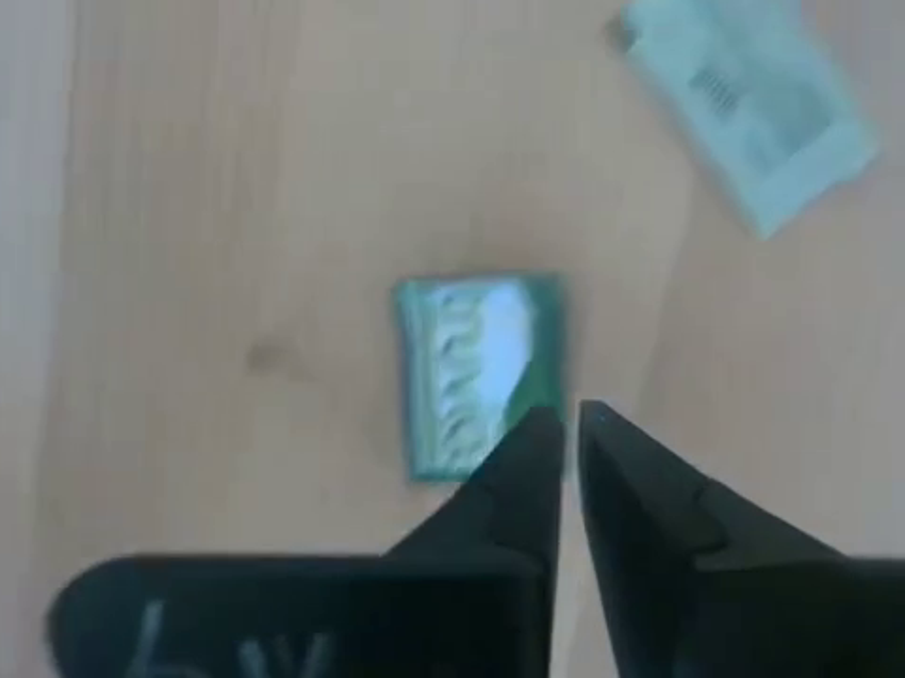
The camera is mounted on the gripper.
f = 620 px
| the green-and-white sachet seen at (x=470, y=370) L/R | Left |
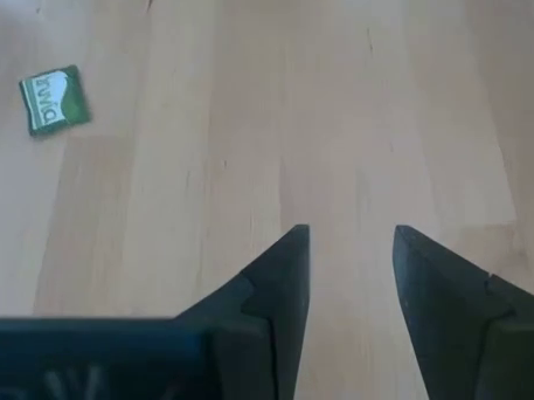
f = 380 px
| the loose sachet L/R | Left |
